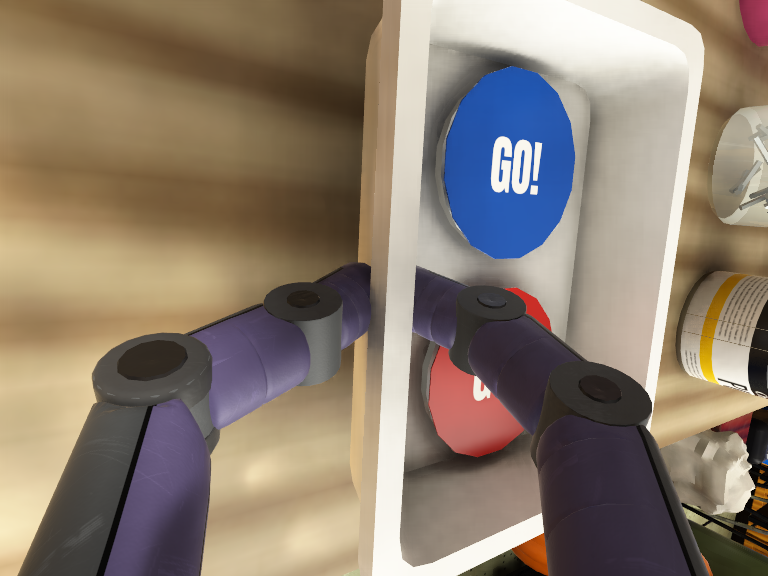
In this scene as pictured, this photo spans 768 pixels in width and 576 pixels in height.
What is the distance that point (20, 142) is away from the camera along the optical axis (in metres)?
0.130

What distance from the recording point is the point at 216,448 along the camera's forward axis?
176 millimetres

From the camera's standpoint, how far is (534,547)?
63.59 inches

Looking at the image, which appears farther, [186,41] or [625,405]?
[186,41]

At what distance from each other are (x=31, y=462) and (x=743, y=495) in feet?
6.865

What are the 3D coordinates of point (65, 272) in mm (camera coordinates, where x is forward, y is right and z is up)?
(141, -88, 4)

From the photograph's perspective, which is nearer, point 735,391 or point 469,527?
point 469,527

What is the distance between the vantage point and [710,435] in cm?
171.8

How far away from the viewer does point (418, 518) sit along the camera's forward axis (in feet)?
0.508

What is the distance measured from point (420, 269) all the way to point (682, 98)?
4.64 inches

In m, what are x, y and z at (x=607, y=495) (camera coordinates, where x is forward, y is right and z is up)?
(0.070, 0.031, -0.029)

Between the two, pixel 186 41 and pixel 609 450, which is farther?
pixel 186 41

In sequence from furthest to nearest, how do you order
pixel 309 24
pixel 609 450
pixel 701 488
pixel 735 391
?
pixel 701 488 → pixel 735 391 → pixel 309 24 → pixel 609 450

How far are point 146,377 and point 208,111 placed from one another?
0.100 meters

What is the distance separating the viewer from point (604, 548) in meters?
0.064

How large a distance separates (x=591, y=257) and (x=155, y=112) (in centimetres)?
16.1

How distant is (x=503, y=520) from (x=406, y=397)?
0.066 m

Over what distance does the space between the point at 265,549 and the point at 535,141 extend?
17.9 cm

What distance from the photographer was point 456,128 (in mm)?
149

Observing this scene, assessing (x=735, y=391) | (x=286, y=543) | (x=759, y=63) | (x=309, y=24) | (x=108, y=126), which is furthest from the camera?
(x=735, y=391)

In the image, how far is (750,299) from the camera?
32.8 centimetres

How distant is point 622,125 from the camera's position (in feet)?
0.615

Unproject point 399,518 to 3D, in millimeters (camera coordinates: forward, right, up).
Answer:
(131, 4, -59)
